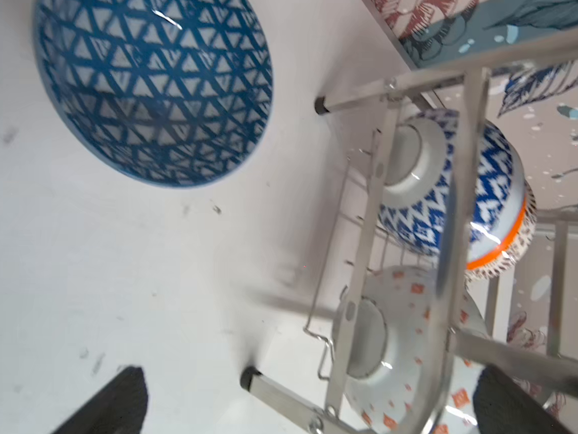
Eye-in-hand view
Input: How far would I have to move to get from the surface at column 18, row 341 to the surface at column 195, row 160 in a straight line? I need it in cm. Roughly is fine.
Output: Roughly 12 cm in a straight line.
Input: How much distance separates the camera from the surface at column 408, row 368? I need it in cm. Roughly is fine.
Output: I'd say 20 cm.
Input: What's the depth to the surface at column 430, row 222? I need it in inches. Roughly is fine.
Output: About 9 in from the camera.
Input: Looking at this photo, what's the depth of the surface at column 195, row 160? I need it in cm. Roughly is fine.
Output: Looks like 20 cm.
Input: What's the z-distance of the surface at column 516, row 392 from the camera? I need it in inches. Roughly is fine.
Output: It's roughly 3 in from the lens.
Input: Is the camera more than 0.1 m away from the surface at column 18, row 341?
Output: yes
